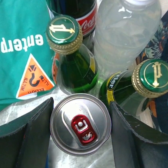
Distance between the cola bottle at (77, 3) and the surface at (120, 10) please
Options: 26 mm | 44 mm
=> 44 mm
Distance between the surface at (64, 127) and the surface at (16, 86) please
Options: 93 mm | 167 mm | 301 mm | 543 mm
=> 167 mm
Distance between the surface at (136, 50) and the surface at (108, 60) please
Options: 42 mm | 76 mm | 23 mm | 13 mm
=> 42 mm
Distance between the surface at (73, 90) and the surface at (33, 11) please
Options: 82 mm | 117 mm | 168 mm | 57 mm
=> 168 mm
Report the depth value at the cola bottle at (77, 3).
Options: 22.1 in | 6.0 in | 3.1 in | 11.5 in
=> 6.0 in
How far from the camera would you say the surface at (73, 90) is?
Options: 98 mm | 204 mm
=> 204 mm
